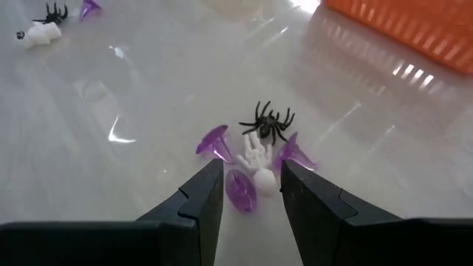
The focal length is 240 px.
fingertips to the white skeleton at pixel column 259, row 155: 28 millimeters
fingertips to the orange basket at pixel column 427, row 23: 142 millimeters
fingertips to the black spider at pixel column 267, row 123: 48 millimeters
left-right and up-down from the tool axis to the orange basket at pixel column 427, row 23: 107 millimeters to the right and 67 millimeters up
